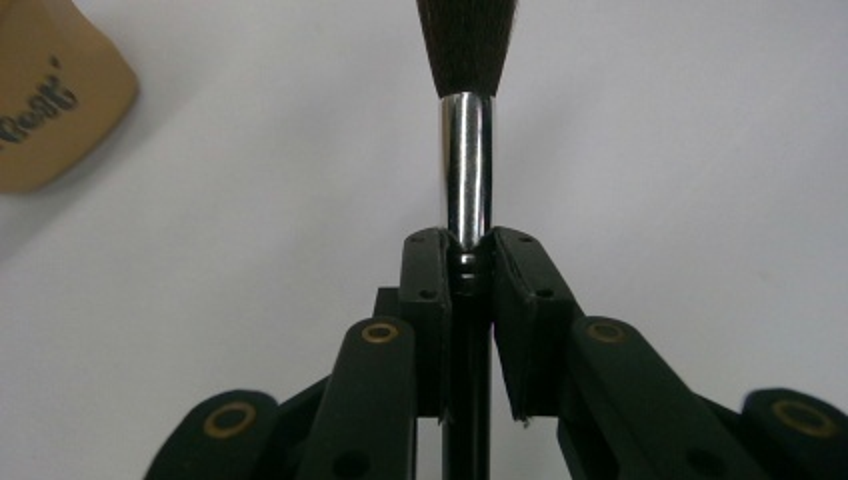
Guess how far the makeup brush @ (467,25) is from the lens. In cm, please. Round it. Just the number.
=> 9
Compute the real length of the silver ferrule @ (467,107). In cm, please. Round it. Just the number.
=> 3
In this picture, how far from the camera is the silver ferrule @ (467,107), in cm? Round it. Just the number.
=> 9
